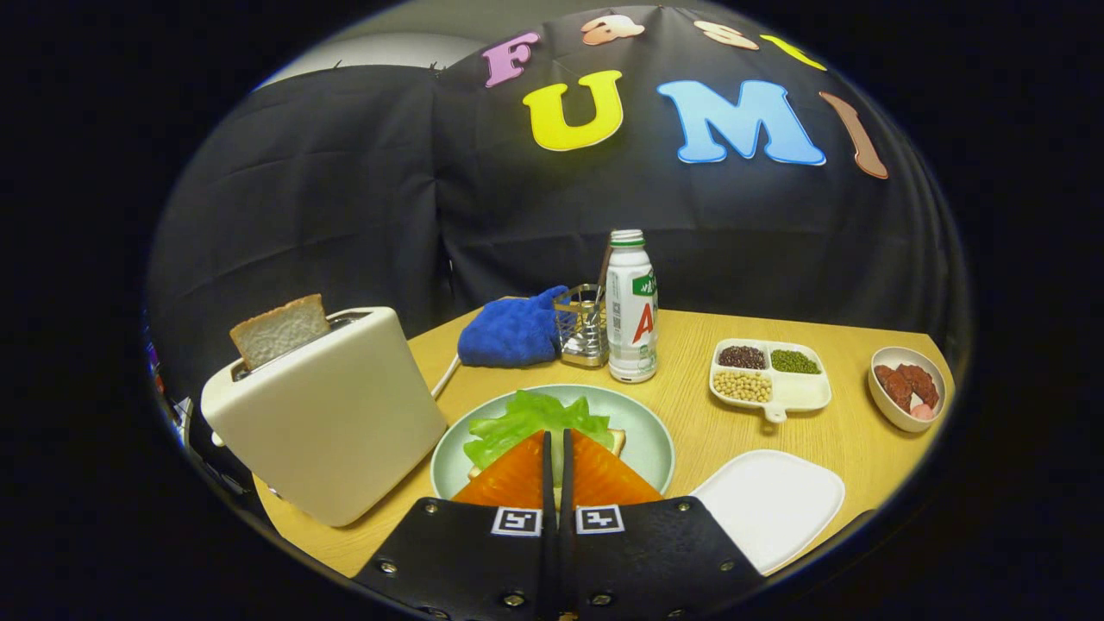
Someone sees this photo reflected in a mirror. Which half, left or right, should they look at to find the cream toaster?
A: left
B: right

B

Of two statements, 'the cream toaster is left of the centre' and 'the cream toaster is right of the centre', which is true, the second or the first?
A: the second
B: the first

B

